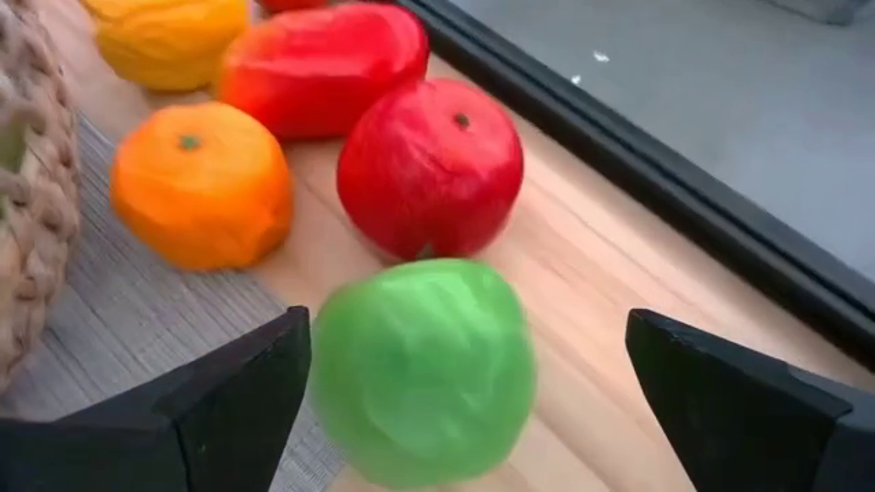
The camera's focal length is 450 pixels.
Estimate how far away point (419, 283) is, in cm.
14.7
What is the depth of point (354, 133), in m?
0.189
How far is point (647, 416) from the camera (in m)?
0.199
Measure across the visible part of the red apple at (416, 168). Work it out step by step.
True span ≈ 7.9 cm
Endpoints: (338, 168), (522, 168)
Span in the image = 522 - 338 = 184 px
